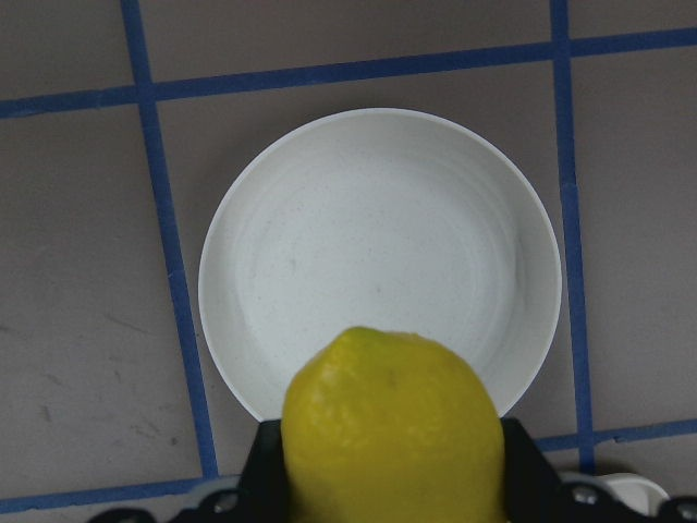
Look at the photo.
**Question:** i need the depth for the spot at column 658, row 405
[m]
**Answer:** around 0.320 m

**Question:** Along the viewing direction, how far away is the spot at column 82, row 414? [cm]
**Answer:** around 31.2 cm

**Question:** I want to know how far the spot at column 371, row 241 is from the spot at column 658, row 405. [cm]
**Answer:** around 21.1 cm

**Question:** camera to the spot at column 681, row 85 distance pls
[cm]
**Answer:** around 29.0 cm

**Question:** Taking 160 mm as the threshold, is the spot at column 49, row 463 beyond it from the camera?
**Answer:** yep

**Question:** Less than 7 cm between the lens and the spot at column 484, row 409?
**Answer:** nope

